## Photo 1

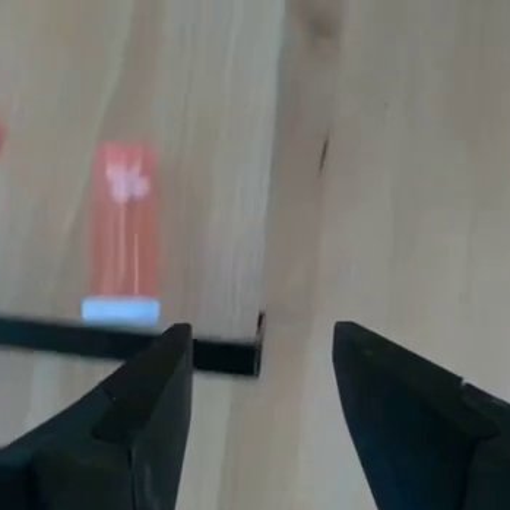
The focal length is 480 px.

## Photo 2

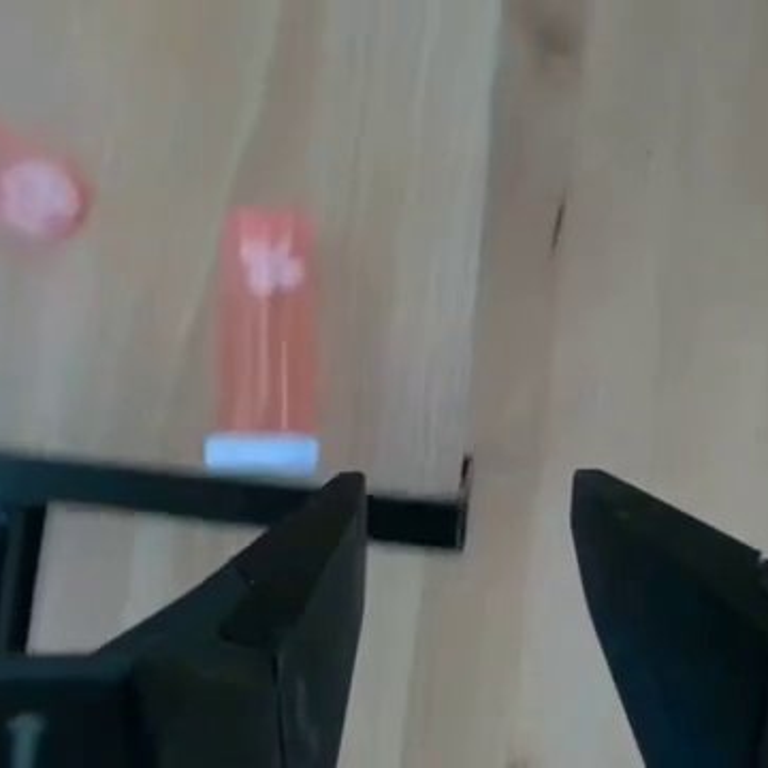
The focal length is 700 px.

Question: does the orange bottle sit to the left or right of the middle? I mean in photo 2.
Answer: left

